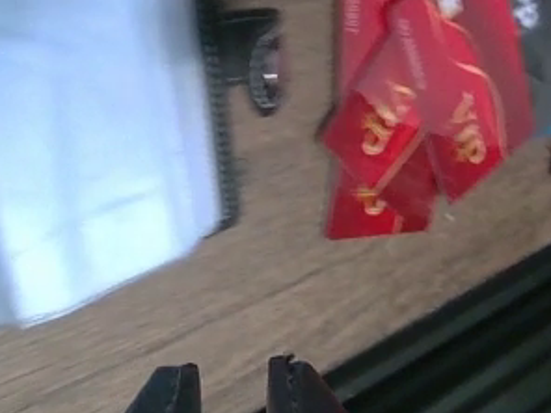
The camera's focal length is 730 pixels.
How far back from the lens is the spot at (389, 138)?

255 mm.

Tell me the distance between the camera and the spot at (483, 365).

339 mm.

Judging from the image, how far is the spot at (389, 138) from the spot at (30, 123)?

133 mm.

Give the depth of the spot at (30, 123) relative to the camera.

163 mm.

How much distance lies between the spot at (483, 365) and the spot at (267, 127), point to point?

176 mm.

